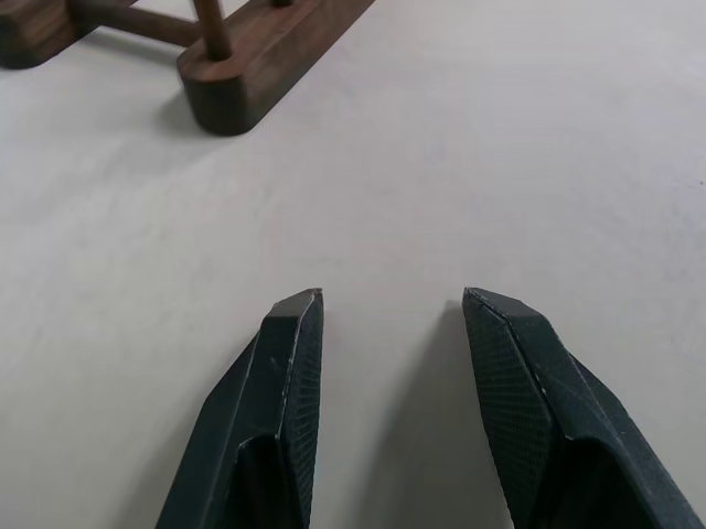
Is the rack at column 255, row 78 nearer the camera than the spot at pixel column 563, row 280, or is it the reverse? the spot at pixel column 563, row 280
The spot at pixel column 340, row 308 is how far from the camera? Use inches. approximately 4.6 inches
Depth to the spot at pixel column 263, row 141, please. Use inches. approximately 5.6 inches
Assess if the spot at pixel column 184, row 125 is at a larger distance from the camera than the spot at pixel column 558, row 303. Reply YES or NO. YES
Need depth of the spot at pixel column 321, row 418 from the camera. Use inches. approximately 3.5 inches
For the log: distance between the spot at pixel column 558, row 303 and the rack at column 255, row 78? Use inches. approximately 4.4 inches
